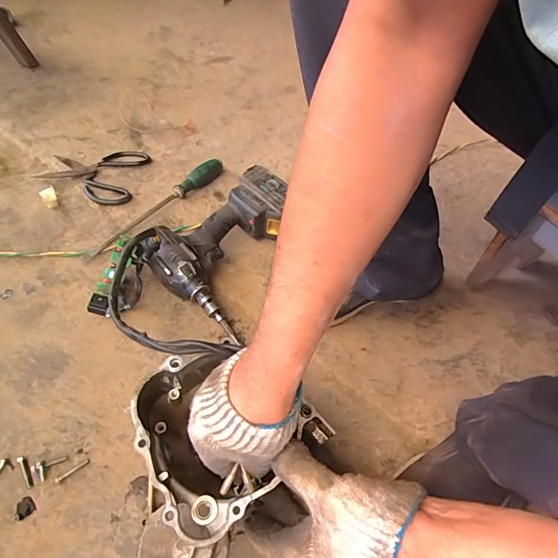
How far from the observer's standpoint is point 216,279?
0.59 m

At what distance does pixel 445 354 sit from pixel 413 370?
0.06 metres

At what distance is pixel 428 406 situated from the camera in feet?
1.60

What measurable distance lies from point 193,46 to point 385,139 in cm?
115.2

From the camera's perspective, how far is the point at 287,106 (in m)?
0.96

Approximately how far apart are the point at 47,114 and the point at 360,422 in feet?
3.00

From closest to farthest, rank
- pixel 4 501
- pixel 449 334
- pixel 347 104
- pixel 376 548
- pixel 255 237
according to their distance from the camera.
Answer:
pixel 347 104 < pixel 376 548 < pixel 4 501 < pixel 449 334 < pixel 255 237

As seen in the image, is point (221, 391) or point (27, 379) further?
point (27, 379)

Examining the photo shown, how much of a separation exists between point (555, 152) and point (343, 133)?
17.0cm

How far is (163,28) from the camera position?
4.024 ft

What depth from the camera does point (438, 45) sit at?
22.9 centimetres

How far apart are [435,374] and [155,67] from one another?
3.358 ft

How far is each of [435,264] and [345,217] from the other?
0.31 m

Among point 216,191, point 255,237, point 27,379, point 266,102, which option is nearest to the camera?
point 27,379

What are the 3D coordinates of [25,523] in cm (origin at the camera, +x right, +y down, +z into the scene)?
(-24.9, 24.0, 38.7)

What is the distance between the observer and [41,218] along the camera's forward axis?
25.95 inches

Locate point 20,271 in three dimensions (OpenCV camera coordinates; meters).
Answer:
(-0.382, -0.011, 0.581)

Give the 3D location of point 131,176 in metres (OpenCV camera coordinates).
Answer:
(-0.281, -0.195, 0.750)

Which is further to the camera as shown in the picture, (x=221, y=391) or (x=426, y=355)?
(x=426, y=355)

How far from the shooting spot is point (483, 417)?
37.9 cm

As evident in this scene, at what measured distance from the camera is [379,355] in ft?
1.73

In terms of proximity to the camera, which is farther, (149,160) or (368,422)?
(149,160)

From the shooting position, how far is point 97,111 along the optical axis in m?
0.89
